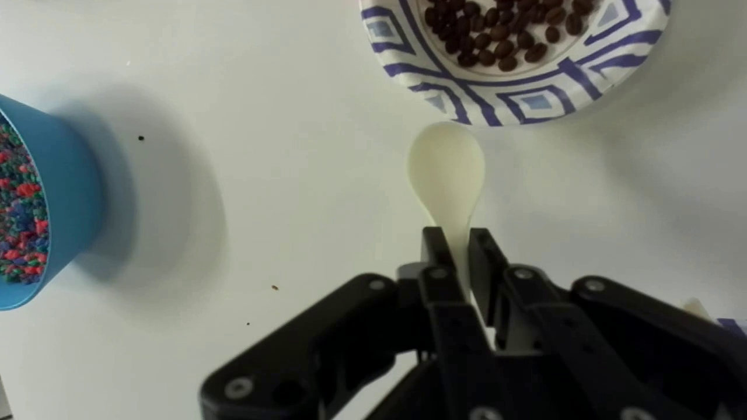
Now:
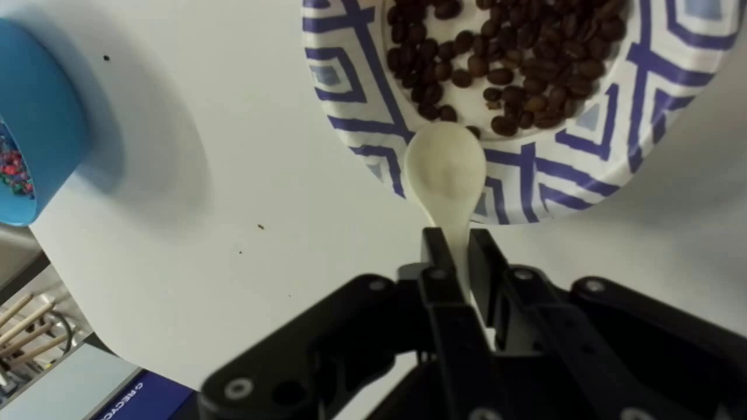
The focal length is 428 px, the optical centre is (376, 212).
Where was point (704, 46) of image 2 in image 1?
[648, 44]
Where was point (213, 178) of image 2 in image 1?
[231, 242]
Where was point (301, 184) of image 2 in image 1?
[322, 233]
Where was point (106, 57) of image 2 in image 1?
[141, 137]
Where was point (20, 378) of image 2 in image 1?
out of view
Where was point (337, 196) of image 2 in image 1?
[357, 240]
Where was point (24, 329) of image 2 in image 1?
out of view
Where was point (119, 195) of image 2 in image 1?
[118, 280]
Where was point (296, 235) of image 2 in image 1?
[312, 291]
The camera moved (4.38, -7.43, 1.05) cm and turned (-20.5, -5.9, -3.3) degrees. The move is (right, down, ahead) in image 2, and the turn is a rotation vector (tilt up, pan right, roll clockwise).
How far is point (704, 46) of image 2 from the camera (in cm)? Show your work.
Same point in image 1: (648, 44)
Lens distortion: small
With the camera's turn undone = (648, 44) rotated by (20.5, 5.9, 3.3) degrees = (816, -176)
Disparity in y = -176 - 46 = -222 px
Pixels from centre = -176 - 212 = -388 px
Depth = (focal length * move down - pixels from centre * move ahead) / disparity = (428 * (-7.43) - (-388) * 1.05) / (-222) = (-3180.04 - (-407.4)) / (-222) = -2772.64 / (-222) = 12.5 cm
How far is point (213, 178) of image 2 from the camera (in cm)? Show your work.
Same point in image 1: (231, 242)
Lens distortion: small
With the camera's turn undone = (231, 242) rotated by (20.5, 5.9, 3.3) degrees = (277, 79)
Disparity in y = 79 - 178 = -99 px
Pixels from centre = 79 - 212 = -133 px
Depth = (focal length * move down - pixels from centre * move ahead) / disparity = (428 * (-7.43) - (-133) * 1.05) / (-99) = (-3180.04 - (-139.65)) / (-99) = -3040.39 / (-99) = 30.7 cm
